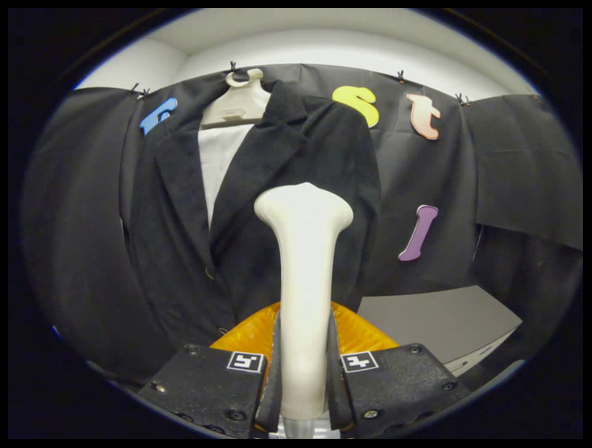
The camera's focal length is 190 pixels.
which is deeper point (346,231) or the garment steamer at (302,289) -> Point (346,231)
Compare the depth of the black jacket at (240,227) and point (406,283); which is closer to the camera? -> The black jacket at (240,227)
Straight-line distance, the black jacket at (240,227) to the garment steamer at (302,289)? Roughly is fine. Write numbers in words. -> Fourteen centimetres
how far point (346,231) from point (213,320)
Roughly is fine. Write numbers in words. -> Twenty-five centimetres
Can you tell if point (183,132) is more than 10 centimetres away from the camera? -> Yes
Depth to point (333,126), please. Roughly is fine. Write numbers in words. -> Twenty-four centimetres
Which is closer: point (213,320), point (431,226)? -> Point (213,320)
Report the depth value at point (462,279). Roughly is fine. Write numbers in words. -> Seventy-one centimetres
